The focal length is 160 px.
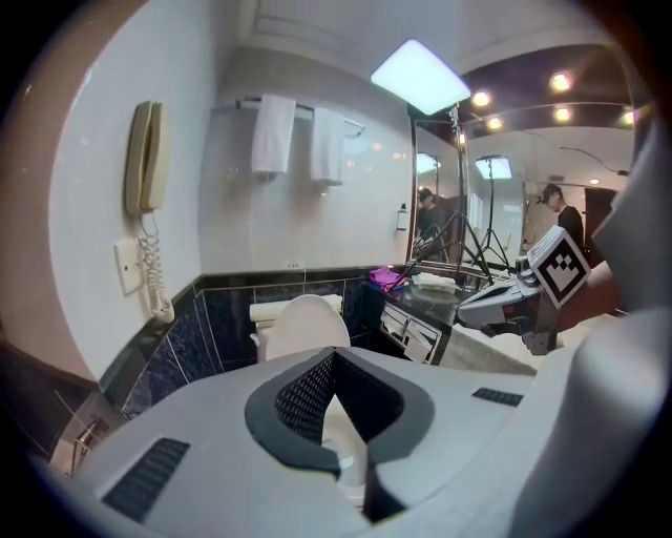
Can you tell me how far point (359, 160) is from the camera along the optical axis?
0.75 meters

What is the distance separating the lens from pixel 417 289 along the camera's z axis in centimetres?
83.3

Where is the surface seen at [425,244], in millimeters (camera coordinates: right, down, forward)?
(662, -157, 1046)

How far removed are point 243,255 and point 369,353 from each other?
67.4 centimetres

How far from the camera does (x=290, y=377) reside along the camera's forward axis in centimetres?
6.7

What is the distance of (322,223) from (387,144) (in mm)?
666

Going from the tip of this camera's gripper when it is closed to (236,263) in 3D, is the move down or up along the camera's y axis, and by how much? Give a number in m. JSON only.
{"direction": "up", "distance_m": 0.065}

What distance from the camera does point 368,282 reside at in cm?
91.6

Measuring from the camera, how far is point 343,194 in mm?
759

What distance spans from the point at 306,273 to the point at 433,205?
990mm

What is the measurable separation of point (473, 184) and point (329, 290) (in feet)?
4.10

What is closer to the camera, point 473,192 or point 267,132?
point 267,132

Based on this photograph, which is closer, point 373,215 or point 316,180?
point 316,180

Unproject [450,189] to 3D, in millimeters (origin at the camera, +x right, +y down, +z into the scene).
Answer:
(844, -552, 928)

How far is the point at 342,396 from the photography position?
91 millimetres

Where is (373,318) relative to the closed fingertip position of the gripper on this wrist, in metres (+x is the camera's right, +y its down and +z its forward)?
(0.216, 0.248, 0.754)

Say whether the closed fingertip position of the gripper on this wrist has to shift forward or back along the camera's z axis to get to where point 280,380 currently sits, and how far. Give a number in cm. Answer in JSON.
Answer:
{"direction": "back", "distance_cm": 4.6}

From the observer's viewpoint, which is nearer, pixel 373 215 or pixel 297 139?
pixel 297 139

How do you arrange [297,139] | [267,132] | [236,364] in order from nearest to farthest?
[267,132]
[297,139]
[236,364]

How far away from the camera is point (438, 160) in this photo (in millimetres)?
903

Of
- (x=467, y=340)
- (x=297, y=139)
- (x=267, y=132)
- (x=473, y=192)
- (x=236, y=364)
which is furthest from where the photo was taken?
(x=473, y=192)

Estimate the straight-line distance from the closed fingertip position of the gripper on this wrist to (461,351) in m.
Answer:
0.59

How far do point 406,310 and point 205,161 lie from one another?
3.482 feet

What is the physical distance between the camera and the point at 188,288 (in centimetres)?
42.8

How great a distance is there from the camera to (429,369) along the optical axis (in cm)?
6.6

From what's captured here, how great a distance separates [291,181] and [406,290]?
79.5 cm

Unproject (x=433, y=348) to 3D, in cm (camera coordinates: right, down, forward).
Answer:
(39.1, 32.5, 52.5)
